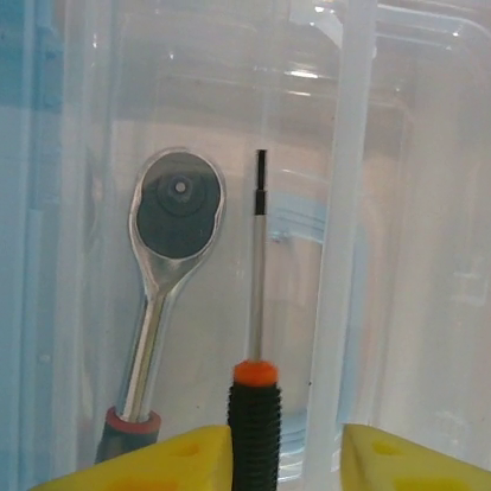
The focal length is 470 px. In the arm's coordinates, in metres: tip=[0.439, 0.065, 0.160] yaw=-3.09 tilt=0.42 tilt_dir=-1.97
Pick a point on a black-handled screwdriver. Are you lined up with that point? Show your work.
Black-handled screwdriver: at (255, 460)
Spot straight below the gripper: (274, 421)
Offset right in the image ≈ -0.004 m
Offset up in the image ≈ -0.008 m
Image right, in the arm's axes = (cos(yaw), sin(yaw)) = (cos(-3.09), sin(-3.09)) = (-0.999, -0.052)
Image up, in the arm's axes = (-sin(yaw), cos(yaw)) = (0.052, -0.999)
Move = offset right × image right + offset up × image up = -0.004 × (-0.999, -0.052) + (-0.008) × (0.052, -0.999) = (0.004, 0.008) m
Target = tip + move = (0.439, 0.065) + (0.004, 0.008) = (0.443, 0.073) m
Distance to move = √(0.004² + 0.008²) = 0.009 m
Lined up (within 0.02 m)? 0.009 < 0.02, so yes
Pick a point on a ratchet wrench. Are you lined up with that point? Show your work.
Ratchet wrench: at (158, 306)
Spot straight below the gripper: (274, 421)
Offset right in the image ≈ -0.029 m
Offset up in the image ≈ 0.023 m
Image right, in the arm's axes = (cos(yaw), sin(yaw)) = (cos(-3.09), sin(-3.09)) = (-0.999, -0.052)
Image up, in the arm's axes = (-sin(yaw), cos(yaw)) = (0.052, -0.999)
Move = offset right × image right + offset up × image up = -0.029 × (-0.999, -0.052) + 0.023 × (0.052, -0.999) = (0.030, -0.021) m
Target = tip + move = (0.439, 0.065) + (0.030, -0.021) = (0.469, 0.044) m
Distance to move = √(0.030² + (-0.021)²) = 0.037 m
Lined up (within 0.02 m)? 0.037 ≥ 0.02, so no
